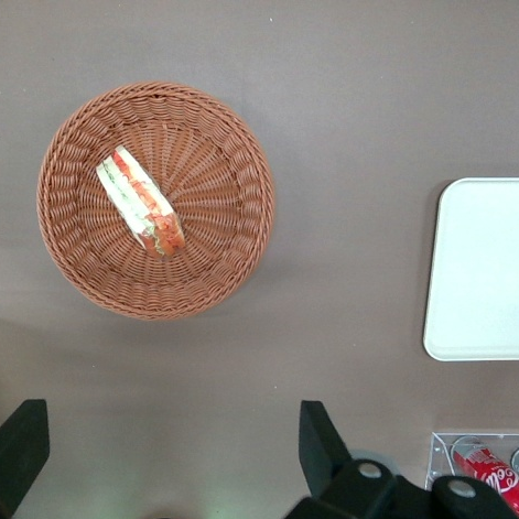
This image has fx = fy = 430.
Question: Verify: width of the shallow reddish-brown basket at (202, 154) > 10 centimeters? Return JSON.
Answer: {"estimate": true}

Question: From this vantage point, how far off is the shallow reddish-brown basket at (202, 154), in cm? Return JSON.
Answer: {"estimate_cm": 55.4}

